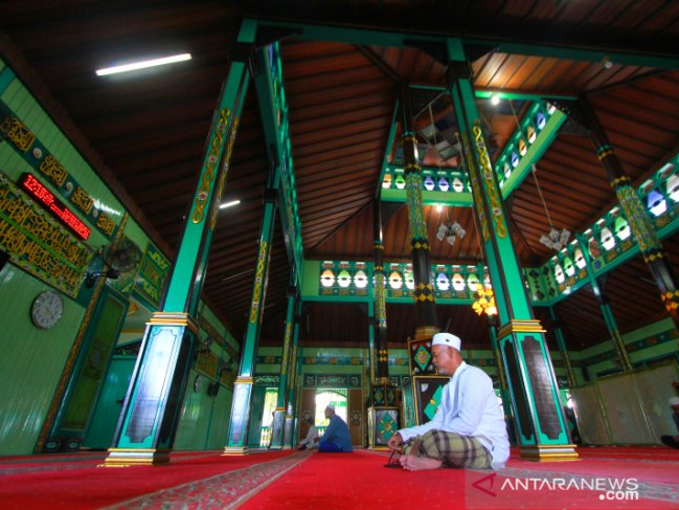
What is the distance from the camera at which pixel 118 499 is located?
104 cm

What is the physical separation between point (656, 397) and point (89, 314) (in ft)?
36.6

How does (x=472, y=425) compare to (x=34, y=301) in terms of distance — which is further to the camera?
(x=34, y=301)

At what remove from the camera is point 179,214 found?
6.49 metres

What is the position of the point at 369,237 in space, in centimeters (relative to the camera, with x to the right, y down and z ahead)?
(111, -64, 1242)

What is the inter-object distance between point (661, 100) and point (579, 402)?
8223 millimetres

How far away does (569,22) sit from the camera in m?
5.01

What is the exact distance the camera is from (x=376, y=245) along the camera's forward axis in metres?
9.47

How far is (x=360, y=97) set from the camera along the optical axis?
23.9 feet

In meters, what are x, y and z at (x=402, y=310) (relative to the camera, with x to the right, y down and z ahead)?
(2.32, 2.04, 12.63)

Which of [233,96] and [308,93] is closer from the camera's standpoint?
[233,96]

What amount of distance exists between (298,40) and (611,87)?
7.04 metres

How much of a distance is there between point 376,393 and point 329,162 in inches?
214

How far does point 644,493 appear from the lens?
996 millimetres

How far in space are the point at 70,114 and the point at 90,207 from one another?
47.1 inches

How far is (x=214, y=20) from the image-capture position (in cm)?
457

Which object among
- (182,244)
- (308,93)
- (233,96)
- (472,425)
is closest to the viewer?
(472,425)

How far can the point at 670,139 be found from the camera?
811cm

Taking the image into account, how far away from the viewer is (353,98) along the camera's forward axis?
7241 millimetres

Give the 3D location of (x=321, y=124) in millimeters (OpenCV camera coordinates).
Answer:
(-369, -2785, 7374)

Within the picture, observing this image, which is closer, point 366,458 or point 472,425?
point 472,425

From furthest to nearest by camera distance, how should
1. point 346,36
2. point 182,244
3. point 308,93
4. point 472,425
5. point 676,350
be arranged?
point 676,350 → point 308,93 → point 346,36 → point 182,244 → point 472,425

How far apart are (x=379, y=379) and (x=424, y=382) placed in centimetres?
384
